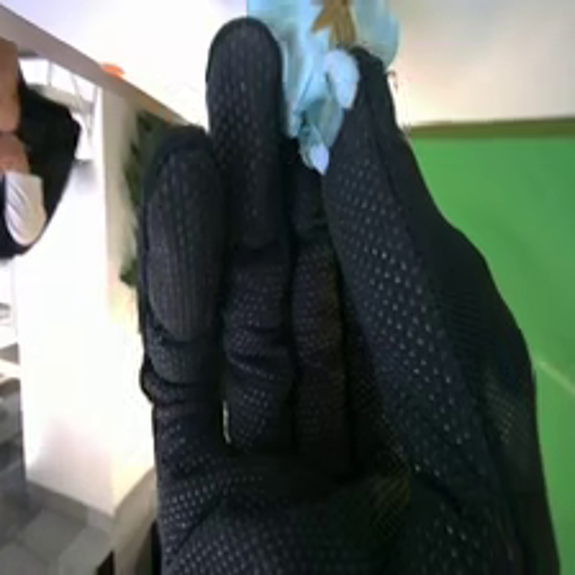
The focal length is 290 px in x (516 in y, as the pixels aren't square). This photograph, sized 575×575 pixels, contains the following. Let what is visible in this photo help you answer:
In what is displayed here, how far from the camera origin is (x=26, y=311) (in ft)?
8.95

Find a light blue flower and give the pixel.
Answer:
[309,83]

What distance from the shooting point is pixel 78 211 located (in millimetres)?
2503

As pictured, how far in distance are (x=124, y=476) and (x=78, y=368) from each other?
0.77 meters

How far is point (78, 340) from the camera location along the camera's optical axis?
8.695 feet

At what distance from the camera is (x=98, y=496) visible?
280.8cm

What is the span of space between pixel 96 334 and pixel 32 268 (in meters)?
0.72

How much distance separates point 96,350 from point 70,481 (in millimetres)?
888

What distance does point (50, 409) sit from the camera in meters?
2.80

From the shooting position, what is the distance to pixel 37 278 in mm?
2662

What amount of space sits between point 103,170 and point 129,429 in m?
1.48

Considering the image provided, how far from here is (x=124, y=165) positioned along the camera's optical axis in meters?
2.56

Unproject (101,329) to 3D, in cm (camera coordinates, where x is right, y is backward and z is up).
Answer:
(-170.2, -259.3, -22.6)

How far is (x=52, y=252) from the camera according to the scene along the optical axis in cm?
259.8

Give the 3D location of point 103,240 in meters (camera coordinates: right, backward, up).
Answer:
(-1.613, -2.492, 0.221)
